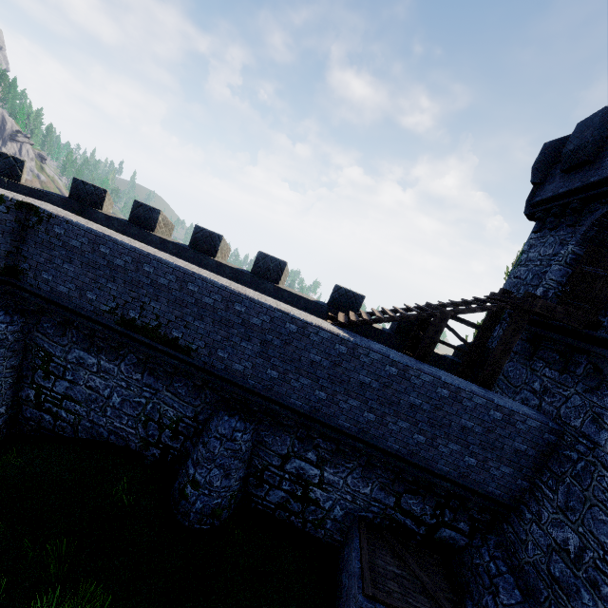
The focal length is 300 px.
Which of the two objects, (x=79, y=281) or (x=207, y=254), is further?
(x=207, y=254)

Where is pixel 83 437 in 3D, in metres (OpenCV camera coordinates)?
(-7.67, 4.64, 10.56)

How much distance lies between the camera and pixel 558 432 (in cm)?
810

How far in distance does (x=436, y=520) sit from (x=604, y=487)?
14.8ft

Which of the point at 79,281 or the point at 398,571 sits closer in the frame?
the point at 398,571

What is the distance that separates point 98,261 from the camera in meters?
9.18

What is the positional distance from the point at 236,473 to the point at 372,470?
4142 mm

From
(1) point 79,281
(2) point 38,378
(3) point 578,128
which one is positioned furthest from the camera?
(3) point 578,128

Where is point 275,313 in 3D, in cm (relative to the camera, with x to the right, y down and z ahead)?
(-80, 26, 869)

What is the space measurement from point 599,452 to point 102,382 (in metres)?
14.0

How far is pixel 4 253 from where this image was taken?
30.6ft

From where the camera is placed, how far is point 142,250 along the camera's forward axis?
29.5 ft

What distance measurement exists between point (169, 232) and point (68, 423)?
868cm

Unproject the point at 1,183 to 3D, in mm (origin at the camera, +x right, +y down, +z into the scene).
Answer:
(-11609, -4611, 11664)

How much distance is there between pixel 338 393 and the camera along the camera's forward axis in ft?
28.7

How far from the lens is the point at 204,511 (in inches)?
343

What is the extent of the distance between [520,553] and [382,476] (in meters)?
3.70

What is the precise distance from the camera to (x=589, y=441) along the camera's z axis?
7.33m

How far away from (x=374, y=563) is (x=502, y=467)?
437 centimetres

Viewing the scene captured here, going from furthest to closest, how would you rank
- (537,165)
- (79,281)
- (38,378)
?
1. (537,165)
2. (38,378)
3. (79,281)

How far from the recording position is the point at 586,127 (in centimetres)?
1089

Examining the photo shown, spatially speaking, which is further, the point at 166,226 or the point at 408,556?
the point at 166,226

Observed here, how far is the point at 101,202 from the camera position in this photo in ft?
44.4
